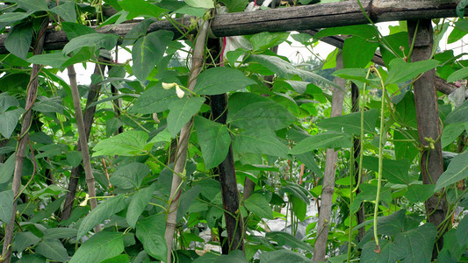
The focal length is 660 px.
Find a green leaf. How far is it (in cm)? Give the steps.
Position in the image: (262, 116)
Edge pixels: (227, 117), (293, 116)
Size in the image = sqrt((293 - 227)^2 + (117 - 116)^2) = 66 px
Actual size: about 14.1 cm
Depth = focal length * actual size / size in the image = 660 * 14.1 / 66 = 141.0 cm
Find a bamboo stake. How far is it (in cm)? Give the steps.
Position in the image: (82, 140)
Edge pixels: (72, 65), (97, 231)
Size in the image = sqrt((97 - 72)^2 + (231 - 65)^2) = 168 px
Actual size: about 46.6 cm
Depth = focal length * actual size / size in the image = 660 * 46.6 / 168 = 183.1 cm
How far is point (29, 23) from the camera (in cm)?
169.9
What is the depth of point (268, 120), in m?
1.41
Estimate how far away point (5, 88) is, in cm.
195.9
